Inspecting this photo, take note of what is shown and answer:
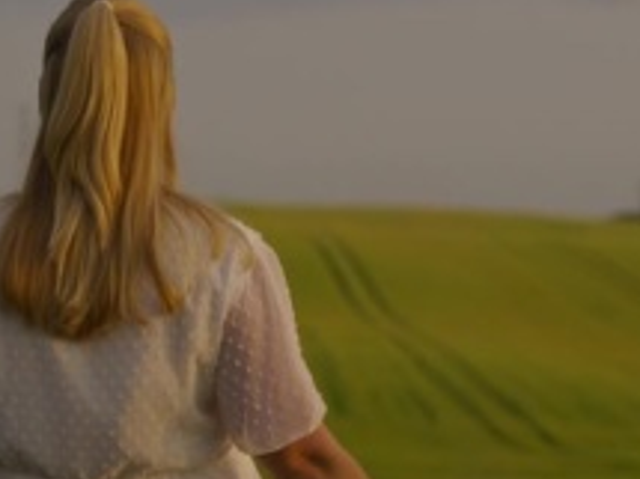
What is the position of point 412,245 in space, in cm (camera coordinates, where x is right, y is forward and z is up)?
(177, 4719, -11)

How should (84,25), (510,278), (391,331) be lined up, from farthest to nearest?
(510,278) > (391,331) > (84,25)

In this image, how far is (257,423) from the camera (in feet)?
14.4

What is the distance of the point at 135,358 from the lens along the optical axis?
14.3 feet

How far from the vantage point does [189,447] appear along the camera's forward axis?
4.48 metres

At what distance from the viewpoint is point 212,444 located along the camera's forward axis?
451cm

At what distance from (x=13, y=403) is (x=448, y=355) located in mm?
28873

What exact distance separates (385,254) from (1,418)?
40.9m

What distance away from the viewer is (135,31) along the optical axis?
4.23 metres

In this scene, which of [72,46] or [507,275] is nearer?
[72,46]

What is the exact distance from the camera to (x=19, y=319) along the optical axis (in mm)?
4400

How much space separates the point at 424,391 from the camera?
29852mm

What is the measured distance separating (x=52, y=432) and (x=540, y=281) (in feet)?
132

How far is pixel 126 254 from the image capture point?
4.27 m

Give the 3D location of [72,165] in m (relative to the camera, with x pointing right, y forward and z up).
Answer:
(-0.43, 4.21, 0.13)

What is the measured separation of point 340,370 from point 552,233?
2427 cm

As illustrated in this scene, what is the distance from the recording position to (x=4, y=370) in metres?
4.41

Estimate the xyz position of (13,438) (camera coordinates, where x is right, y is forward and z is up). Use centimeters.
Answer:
(-56, 443, -37)

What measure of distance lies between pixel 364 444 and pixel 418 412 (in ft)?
7.04

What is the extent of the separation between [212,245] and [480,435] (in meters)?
3.38

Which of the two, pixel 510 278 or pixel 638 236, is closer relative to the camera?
pixel 510 278

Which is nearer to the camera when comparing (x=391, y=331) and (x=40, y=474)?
(x=40, y=474)

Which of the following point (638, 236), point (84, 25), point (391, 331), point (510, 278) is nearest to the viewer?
point (84, 25)
